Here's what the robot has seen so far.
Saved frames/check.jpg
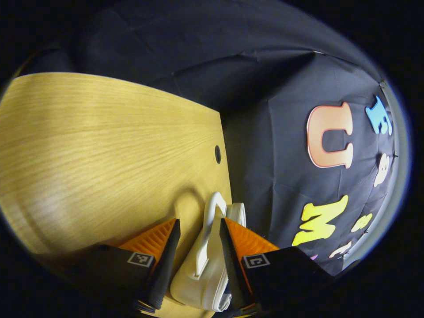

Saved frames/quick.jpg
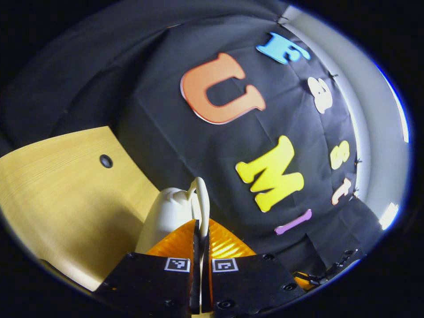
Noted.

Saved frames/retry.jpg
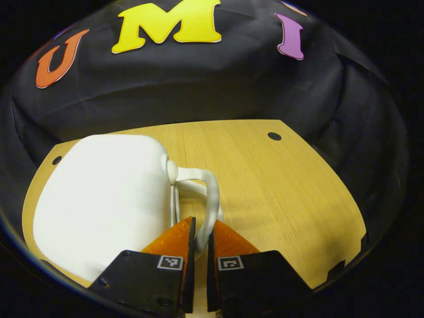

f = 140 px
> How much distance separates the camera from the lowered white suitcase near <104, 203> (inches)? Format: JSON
{"estimate_in": 4.2}
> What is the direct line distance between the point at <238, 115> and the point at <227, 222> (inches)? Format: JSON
{"estimate_in": 17.2}
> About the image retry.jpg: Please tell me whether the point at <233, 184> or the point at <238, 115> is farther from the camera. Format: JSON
{"estimate": "point at <238, 115>"}
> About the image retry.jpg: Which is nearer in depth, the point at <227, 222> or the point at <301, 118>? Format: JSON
{"estimate": "point at <227, 222>"}
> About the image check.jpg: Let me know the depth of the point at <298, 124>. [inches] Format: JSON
{"estimate_in": 17.3}
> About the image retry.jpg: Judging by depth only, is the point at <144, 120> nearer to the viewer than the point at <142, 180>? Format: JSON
{"estimate": false}
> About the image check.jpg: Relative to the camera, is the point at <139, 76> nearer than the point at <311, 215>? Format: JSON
{"estimate": true}
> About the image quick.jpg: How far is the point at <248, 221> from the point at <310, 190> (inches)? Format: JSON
{"estimate_in": 16.9}
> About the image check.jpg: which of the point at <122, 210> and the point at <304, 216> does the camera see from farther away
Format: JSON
{"estimate": "point at <304, 216>"}
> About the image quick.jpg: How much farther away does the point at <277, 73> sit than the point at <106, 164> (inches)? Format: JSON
{"estimate_in": 5.2}
